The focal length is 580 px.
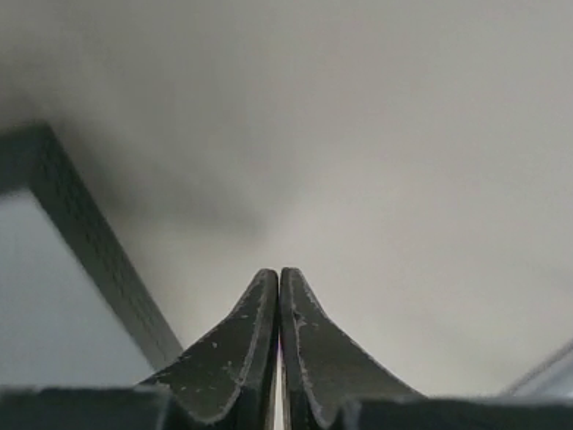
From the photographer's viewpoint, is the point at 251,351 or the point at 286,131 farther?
the point at 286,131

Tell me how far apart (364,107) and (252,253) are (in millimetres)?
53

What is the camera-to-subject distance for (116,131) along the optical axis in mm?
131

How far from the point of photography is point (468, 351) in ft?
0.732

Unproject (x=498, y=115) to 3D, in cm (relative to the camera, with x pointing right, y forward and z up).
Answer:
(5.6, 14.9, 2.6)

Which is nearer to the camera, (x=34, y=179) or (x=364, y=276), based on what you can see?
(x=34, y=179)

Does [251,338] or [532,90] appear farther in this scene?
[532,90]

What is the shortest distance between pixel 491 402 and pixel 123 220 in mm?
127

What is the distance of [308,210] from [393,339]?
7.5 cm

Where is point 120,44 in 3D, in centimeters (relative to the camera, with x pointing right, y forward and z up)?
(-3.4, 11.8, 3.5)

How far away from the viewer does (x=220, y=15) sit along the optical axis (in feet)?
0.387

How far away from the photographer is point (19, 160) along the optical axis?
11.7 centimetres

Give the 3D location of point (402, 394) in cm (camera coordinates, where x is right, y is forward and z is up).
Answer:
(1.5, 7.6, -2.3)

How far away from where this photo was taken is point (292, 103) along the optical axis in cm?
13.5

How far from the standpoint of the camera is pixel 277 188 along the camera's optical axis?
0.496 ft

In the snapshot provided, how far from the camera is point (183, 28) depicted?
11.8 centimetres

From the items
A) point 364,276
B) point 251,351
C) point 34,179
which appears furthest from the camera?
point 364,276

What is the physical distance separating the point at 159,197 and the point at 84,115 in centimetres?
2.9

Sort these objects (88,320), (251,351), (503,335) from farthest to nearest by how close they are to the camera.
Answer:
(503,335)
(88,320)
(251,351)

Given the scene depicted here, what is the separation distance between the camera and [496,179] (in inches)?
6.48

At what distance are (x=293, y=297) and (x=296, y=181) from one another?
4.1cm

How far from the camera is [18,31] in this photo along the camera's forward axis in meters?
0.112

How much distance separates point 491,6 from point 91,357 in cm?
12.6
